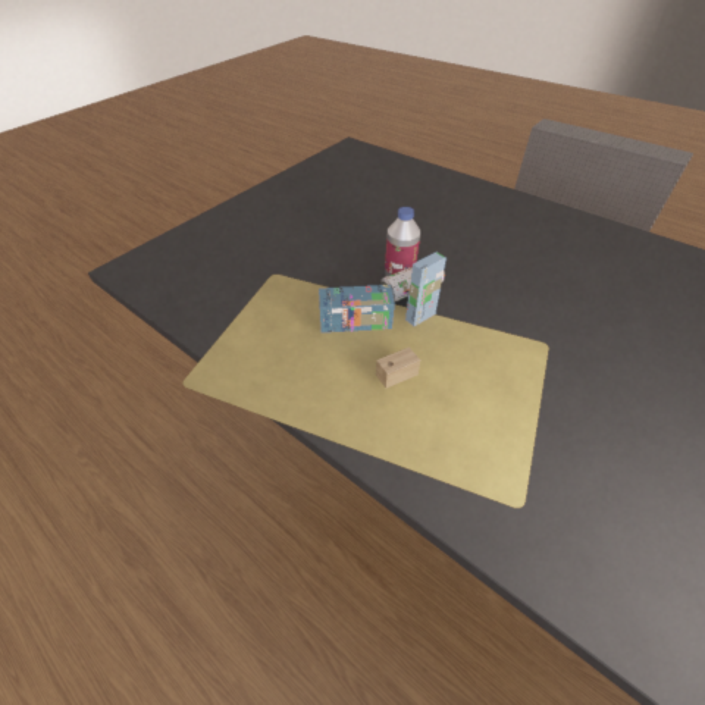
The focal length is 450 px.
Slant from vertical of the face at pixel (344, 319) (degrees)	0
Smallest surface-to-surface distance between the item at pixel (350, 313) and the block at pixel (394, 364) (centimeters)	8.8
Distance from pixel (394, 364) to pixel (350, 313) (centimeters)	14.3
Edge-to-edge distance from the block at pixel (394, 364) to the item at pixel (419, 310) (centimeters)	9.4
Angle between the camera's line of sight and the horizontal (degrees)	47
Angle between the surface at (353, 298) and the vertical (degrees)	89
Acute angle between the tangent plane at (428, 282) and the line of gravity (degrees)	0
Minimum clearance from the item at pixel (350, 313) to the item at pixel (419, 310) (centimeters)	3.0
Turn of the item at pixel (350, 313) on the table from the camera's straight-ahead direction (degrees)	85
